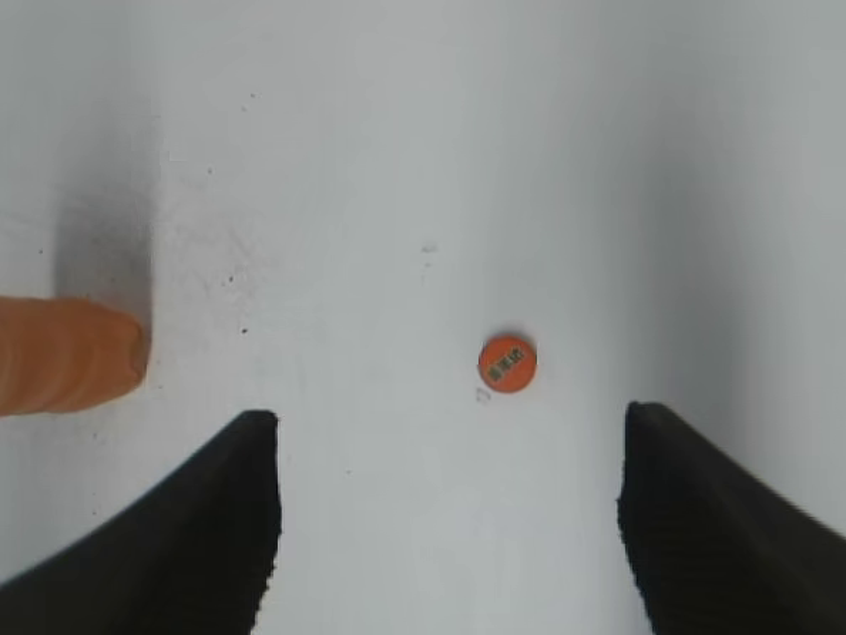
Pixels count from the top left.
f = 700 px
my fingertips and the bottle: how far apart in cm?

27.2

